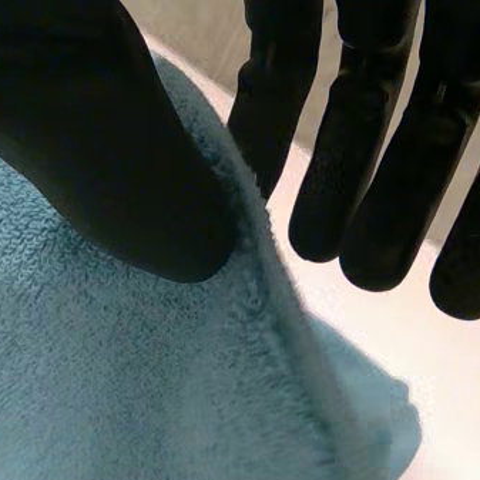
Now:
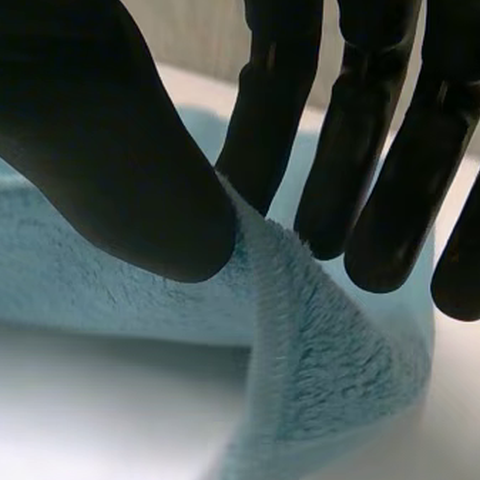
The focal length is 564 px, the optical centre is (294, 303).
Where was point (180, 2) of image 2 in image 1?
[206, 8]
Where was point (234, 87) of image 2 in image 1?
[230, 97]
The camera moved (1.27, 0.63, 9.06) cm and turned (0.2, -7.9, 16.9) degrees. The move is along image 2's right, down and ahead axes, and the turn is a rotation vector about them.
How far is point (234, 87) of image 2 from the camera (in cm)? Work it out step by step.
Match in image 1: (230, 97)
Lens distortion: small
Corrected for the turn = (230, 97) rotated by (-0.2, 7.9, -16.9) degrees = (251, 118)
Disparity in y = 118 - 87 = 31 px
Pixels from centre = 118 - 303 = -185 px
Depth = (focal length * move down - pixels from centre * move ahead) / disparity = (564 * 0.63 - (-185) * 9.06) / 31 = (355.32 - (-1676.1)) / 31 = 2031.42 / 31 = 65.5 cm
